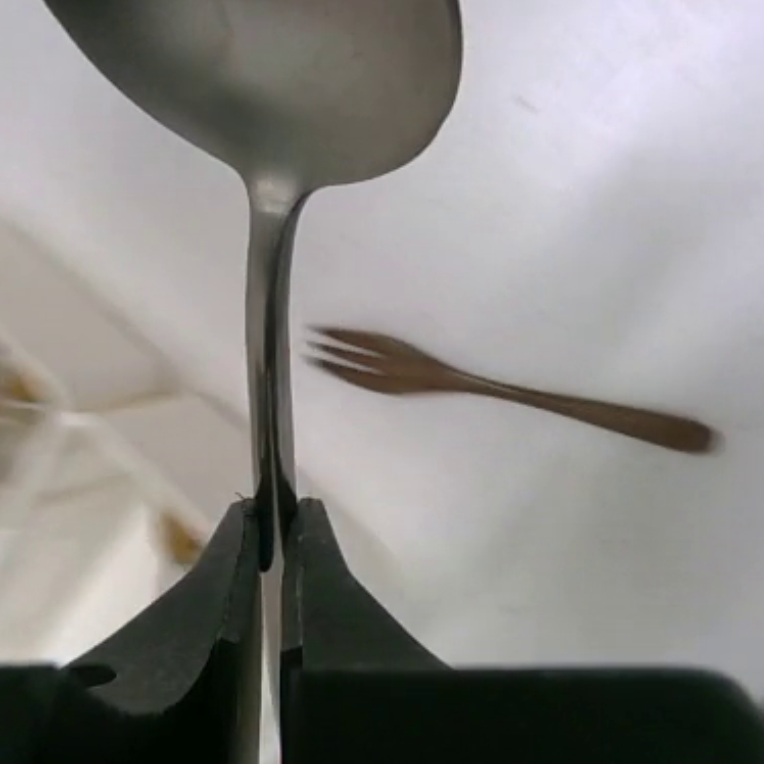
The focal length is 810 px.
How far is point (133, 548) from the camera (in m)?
0.42
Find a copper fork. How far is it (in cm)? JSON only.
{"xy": [376, 362], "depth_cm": 35.4}
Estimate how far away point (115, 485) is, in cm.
35.4
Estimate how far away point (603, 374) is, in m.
0.31
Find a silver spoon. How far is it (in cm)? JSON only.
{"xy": [291, 41], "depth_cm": 10.9}
